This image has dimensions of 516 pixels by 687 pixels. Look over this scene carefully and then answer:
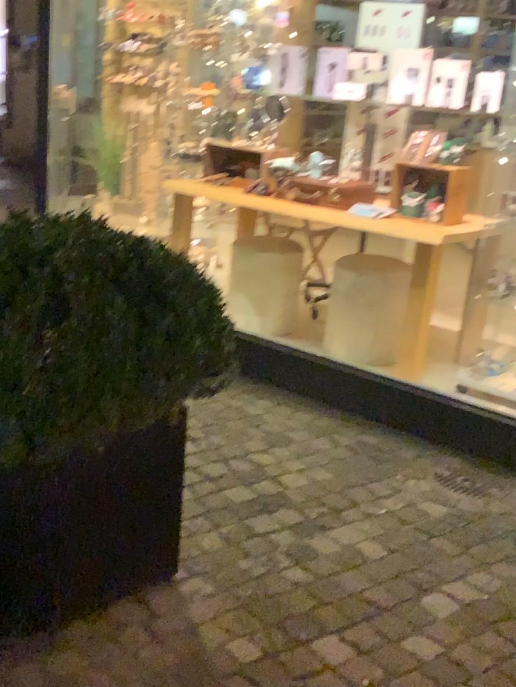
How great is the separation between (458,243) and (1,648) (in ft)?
9.51

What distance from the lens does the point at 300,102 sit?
4.89 metres

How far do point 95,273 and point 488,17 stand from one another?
8.73ft

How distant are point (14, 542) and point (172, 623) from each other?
44 centimetres

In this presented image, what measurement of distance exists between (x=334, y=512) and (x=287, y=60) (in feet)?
8.97

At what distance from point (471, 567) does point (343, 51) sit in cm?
298

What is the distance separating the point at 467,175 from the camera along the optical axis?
4159 millimetres

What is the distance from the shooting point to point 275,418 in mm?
3607

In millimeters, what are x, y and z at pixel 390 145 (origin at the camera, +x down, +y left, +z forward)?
(-998, -665, 4584)

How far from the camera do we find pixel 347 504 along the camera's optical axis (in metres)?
2.96

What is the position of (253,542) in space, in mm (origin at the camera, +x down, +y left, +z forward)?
(589, 13, 2681)

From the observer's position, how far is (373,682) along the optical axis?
210 cm

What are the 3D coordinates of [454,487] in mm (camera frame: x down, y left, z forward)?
(493, -673, 3154)

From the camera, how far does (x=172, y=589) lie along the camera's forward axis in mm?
2411

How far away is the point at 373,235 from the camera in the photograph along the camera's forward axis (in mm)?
4406

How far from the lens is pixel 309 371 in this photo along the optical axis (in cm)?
395

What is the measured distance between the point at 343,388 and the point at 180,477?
3.43ft

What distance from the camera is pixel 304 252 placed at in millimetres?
4766
